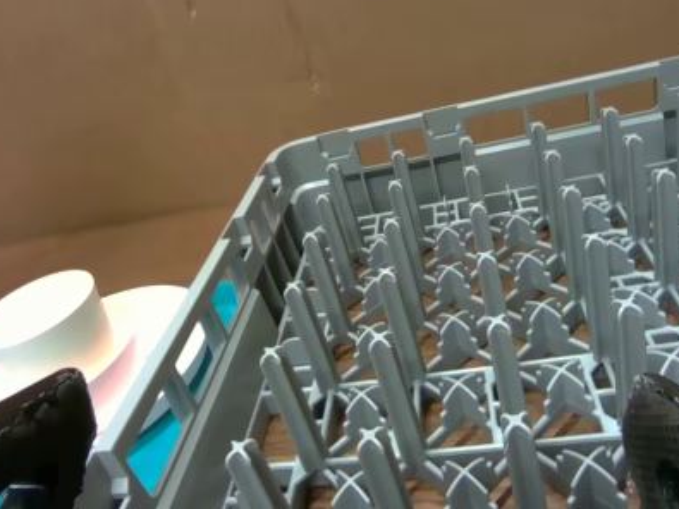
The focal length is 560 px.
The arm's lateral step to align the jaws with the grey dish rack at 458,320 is 5.9cm right.
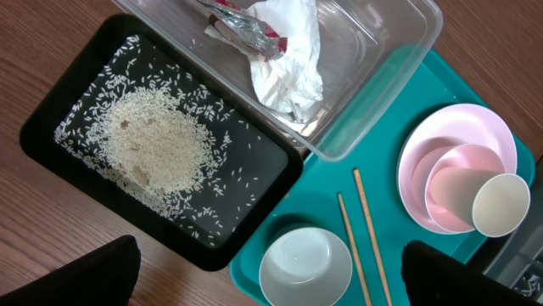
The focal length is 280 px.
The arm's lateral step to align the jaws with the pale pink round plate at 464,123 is 27.2cm right.
